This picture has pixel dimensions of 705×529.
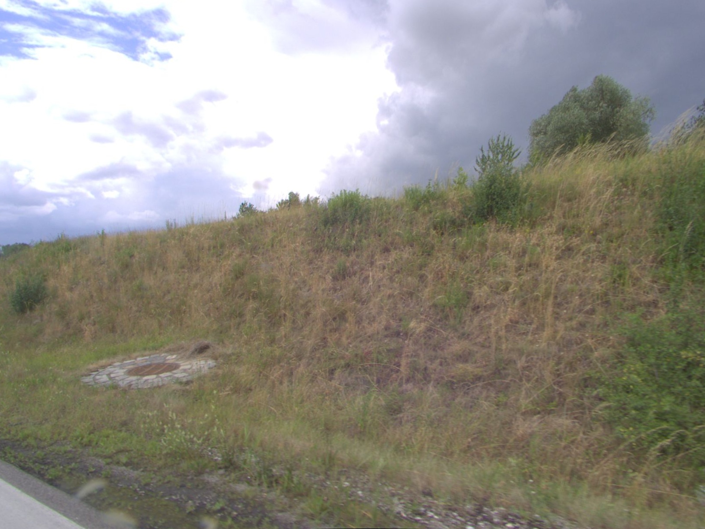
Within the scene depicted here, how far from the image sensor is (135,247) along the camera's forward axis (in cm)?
1660

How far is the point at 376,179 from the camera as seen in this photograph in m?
10.7

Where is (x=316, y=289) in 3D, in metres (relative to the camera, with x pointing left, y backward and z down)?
(0.74, -9.06, 0.50)

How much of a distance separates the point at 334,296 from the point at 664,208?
6103mm

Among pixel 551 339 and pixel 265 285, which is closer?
pixel 551 339

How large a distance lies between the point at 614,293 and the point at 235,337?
6467 mm

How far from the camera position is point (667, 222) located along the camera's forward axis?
6.82 meters

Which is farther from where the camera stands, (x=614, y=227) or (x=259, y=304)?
(x=259, y=304)

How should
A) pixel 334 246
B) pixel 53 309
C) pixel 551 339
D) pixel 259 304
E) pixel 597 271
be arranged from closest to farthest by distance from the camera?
pixel 551 339
pixel 597 271
pixel 259 304
pixel 334 246
pixel 53 309

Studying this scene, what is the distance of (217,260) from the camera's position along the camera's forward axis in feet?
40.0

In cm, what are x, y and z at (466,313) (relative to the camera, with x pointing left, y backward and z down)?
(-182, -682, 75)

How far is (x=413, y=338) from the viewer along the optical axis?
680 cm

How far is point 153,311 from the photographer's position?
10.3m

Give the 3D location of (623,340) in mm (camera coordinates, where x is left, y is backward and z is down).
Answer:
(-3478, -5429, 944)

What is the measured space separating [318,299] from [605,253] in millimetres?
5048

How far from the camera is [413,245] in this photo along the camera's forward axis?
921 cm

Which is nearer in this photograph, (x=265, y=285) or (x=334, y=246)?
(x=265, y=285)

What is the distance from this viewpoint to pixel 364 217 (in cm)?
1124

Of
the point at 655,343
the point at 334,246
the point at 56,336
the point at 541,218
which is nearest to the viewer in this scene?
the point at 655,343

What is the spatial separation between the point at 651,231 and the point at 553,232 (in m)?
1.50

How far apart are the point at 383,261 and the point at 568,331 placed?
407 centimetres

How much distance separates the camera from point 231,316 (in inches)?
361

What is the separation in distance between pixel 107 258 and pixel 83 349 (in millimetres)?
8541
